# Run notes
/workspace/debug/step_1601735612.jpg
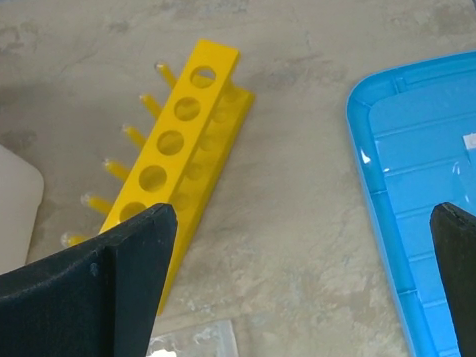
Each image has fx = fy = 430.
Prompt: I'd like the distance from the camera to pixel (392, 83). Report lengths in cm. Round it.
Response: 43

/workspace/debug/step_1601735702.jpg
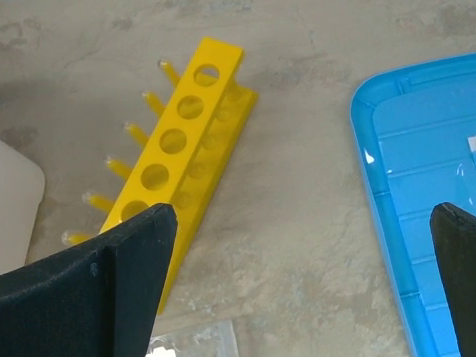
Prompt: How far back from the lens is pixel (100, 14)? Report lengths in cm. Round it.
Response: 52

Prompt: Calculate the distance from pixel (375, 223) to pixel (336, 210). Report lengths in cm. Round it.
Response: 4

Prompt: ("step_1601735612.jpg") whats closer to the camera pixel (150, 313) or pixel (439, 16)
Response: pixel (150, 313)

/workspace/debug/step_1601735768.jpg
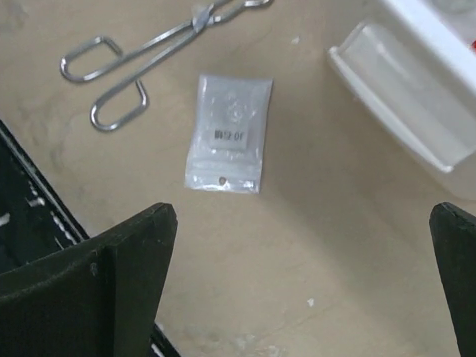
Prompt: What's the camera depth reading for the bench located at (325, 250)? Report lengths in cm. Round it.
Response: 33

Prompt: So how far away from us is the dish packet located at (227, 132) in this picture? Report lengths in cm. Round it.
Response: 35

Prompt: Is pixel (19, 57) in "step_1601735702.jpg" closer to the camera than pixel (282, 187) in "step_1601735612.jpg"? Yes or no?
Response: No.

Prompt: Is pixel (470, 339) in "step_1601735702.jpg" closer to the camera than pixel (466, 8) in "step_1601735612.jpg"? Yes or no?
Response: Yes.

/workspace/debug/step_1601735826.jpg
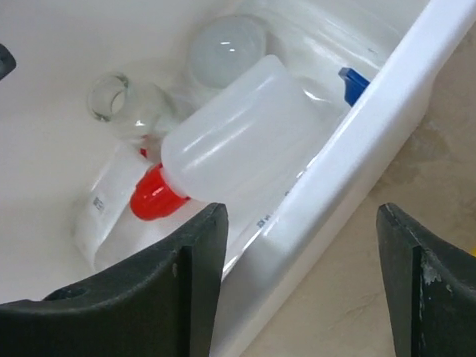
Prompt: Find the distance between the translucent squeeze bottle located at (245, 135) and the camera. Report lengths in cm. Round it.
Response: 29

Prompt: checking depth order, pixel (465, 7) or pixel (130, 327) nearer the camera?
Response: pixel (130, 327)

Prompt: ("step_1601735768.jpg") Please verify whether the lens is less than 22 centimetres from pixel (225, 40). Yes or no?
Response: No.

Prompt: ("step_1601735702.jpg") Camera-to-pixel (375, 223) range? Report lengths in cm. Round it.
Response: 39

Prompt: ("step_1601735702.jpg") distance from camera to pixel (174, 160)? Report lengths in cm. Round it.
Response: 35

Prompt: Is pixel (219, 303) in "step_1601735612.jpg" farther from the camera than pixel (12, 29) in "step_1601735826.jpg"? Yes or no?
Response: Yes.

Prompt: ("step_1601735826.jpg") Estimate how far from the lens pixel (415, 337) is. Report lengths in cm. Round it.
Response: 9

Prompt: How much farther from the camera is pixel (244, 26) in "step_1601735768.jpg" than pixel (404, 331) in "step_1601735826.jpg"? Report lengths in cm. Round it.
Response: 26

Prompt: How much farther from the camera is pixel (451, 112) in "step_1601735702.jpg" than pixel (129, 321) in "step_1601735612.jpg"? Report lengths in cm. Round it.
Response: 29

